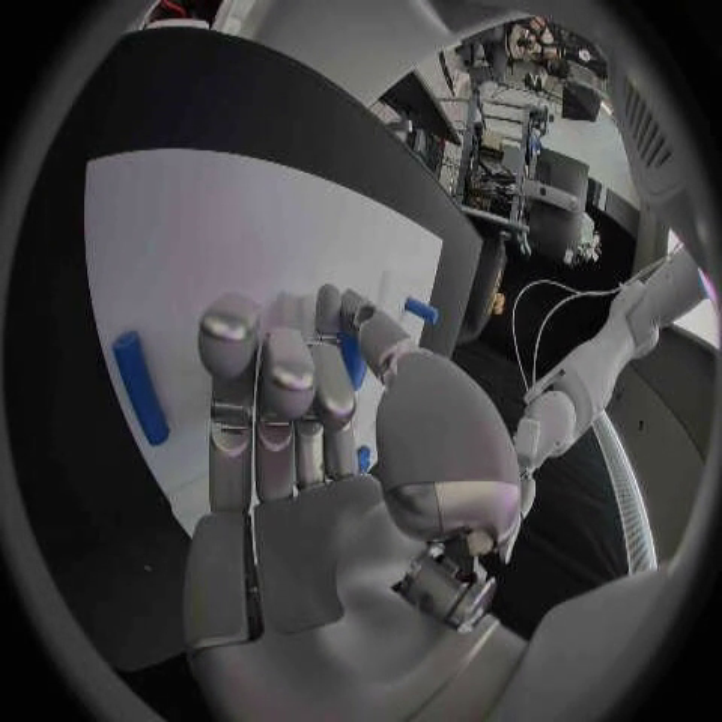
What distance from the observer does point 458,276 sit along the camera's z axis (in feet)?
1.441

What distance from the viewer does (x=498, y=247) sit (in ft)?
3.577

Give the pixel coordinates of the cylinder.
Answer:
(140, 385)

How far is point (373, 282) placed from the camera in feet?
0.656

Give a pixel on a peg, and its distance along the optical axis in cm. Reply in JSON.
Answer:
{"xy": [421, 312], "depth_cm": 24.3}

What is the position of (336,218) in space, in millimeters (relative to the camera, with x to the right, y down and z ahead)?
(-15, -89, 142)

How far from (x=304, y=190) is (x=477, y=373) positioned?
2321 millimetres

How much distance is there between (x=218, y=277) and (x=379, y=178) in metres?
0.153

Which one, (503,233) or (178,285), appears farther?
(503,233)

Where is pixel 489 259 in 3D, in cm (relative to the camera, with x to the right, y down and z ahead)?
(90.5, -54.9, 112.5)

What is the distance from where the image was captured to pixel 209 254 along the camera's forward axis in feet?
0.288

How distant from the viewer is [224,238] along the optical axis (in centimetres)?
9.1

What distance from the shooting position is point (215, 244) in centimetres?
8.8

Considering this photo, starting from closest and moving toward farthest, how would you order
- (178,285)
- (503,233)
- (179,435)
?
(178,285)
(179,435)
(503,233)

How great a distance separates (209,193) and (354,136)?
0.114 m

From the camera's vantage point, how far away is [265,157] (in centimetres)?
8.8

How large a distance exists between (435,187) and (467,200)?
1.147 m

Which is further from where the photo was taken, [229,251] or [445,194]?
[445,194]

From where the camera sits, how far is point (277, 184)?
100mm
